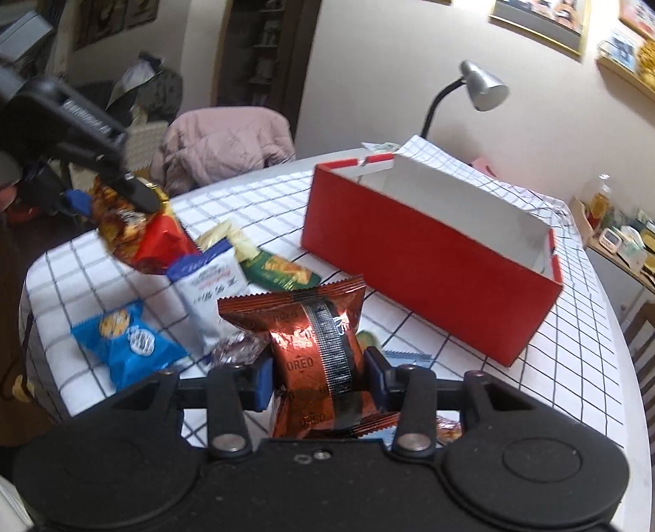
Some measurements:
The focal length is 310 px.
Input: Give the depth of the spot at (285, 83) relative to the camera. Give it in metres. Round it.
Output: 2.56 meters.
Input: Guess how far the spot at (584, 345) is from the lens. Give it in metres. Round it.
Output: 0.33 meters.
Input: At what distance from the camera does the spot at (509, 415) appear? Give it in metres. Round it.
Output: 0.06 meters.
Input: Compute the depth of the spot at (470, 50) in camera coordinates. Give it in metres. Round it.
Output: 0.91 meters.
